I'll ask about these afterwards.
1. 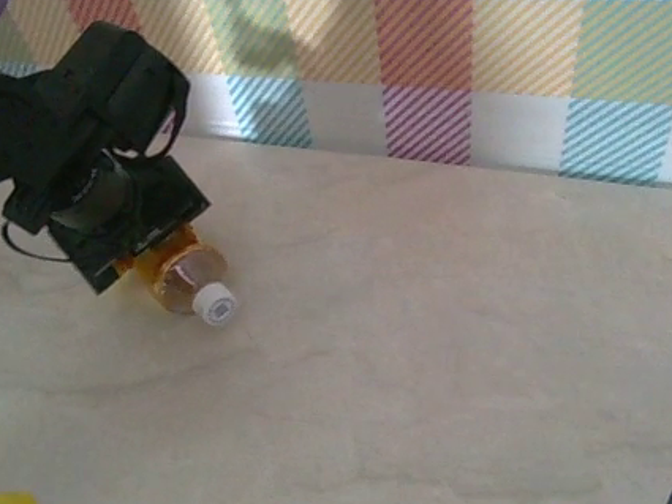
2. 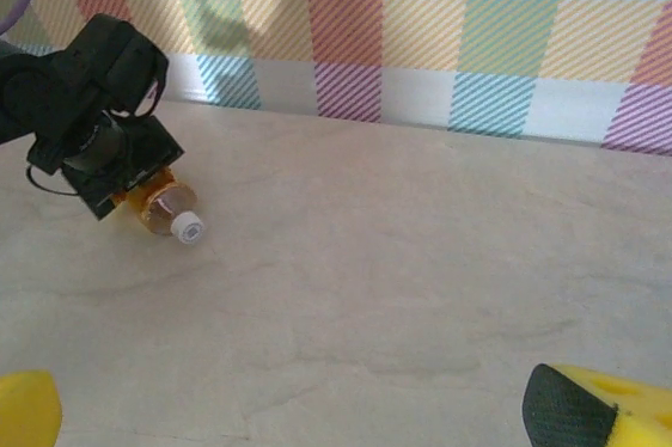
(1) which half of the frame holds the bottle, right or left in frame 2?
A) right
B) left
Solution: B) left
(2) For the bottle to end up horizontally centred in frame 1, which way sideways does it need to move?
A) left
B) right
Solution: B) right
